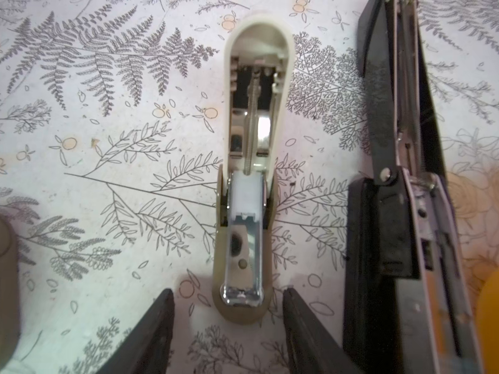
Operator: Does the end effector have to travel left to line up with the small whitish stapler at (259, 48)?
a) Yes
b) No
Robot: b) No
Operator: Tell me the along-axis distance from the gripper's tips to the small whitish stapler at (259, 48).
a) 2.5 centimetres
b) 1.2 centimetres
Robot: b) 1.2 centimetres
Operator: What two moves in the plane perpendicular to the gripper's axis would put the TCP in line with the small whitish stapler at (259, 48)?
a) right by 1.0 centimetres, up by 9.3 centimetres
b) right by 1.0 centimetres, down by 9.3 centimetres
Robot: a) right by 1.0 centimetres, up by 9.3 centimetres
